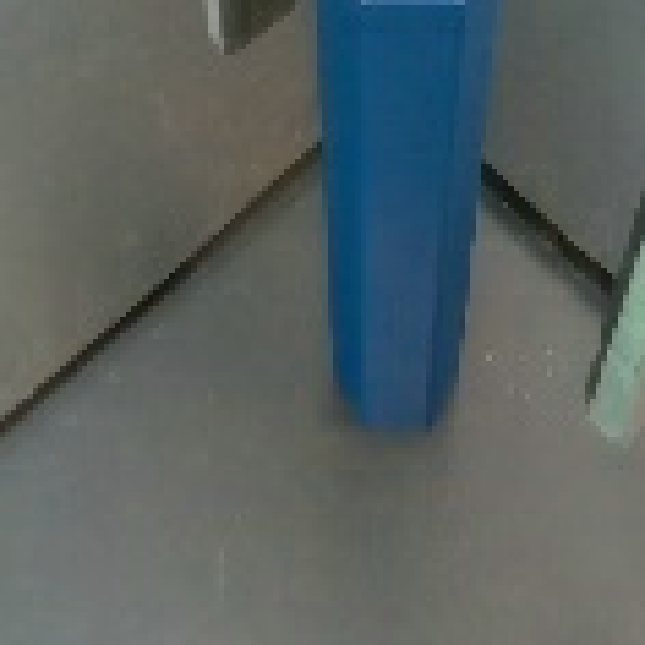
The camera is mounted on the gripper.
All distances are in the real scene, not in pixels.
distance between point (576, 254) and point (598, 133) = 1.6 inches
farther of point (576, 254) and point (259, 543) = Point (576, 254)
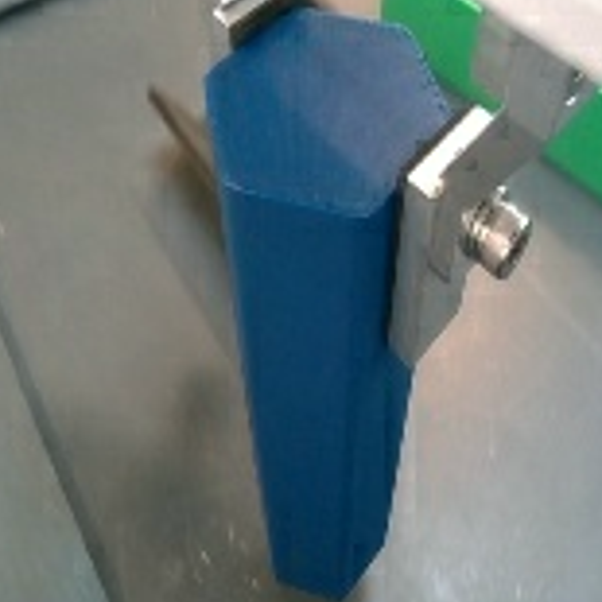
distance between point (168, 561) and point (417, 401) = 5.1 inches
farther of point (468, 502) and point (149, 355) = Point (149, 355)
